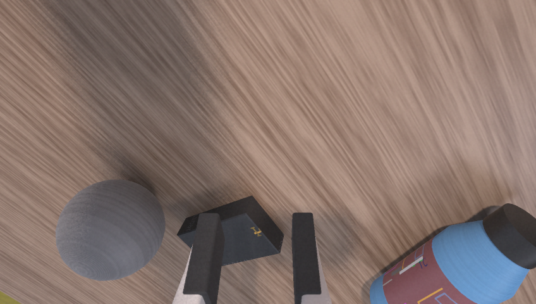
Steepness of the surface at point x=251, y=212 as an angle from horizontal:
90 deg
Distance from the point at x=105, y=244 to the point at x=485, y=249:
21 cm
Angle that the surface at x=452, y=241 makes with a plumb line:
1 deg
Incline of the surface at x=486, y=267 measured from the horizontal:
40 deg
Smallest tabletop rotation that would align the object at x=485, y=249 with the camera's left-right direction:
67 deg
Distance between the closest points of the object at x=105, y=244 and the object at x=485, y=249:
15 cm
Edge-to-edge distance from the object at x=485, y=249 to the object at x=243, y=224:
7 cm
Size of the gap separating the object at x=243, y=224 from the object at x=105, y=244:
1 cm
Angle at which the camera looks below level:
52 deg
